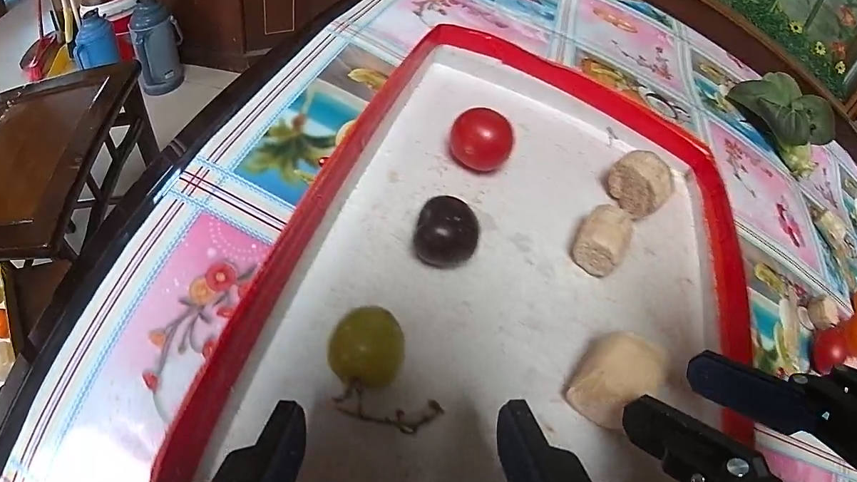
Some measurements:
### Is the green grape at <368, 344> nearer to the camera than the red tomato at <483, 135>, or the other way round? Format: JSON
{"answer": "green grape"}

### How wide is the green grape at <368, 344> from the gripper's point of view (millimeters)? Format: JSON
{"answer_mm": 24}

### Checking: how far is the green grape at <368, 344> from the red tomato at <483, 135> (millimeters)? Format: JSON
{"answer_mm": 112}

